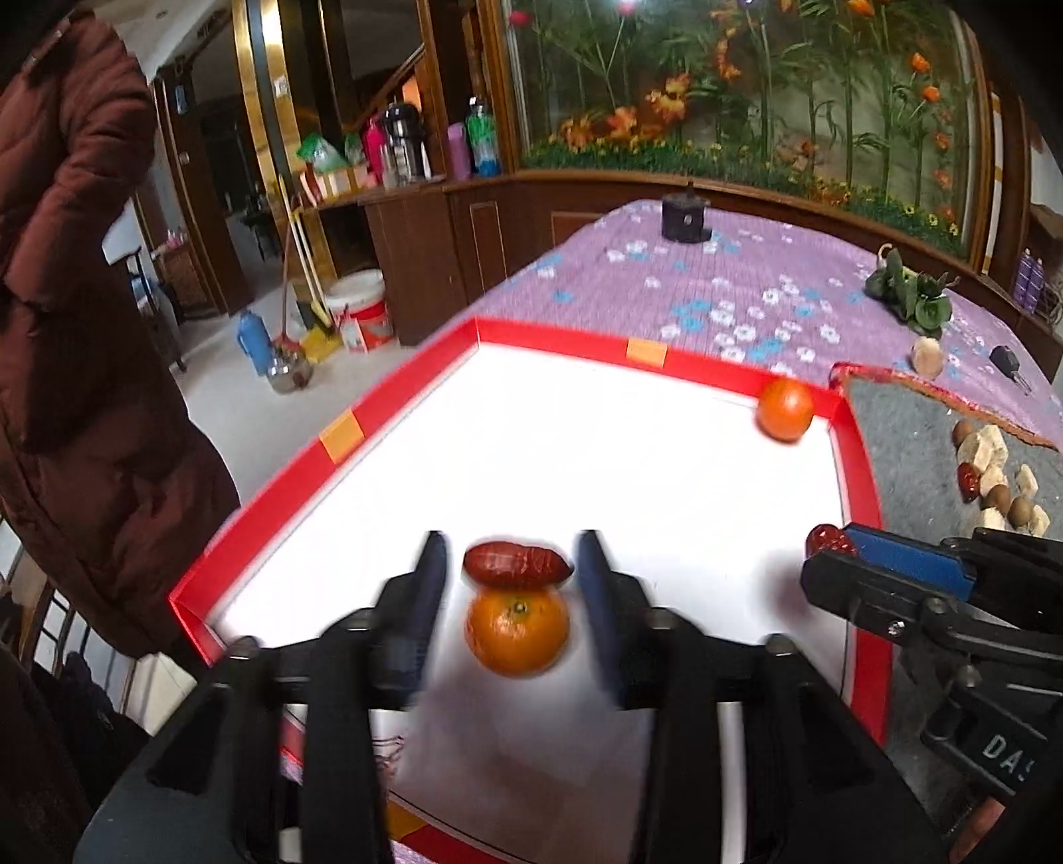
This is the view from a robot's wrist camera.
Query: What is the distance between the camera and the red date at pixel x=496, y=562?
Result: Around 109 mm
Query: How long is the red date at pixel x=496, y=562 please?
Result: Around 30 mm
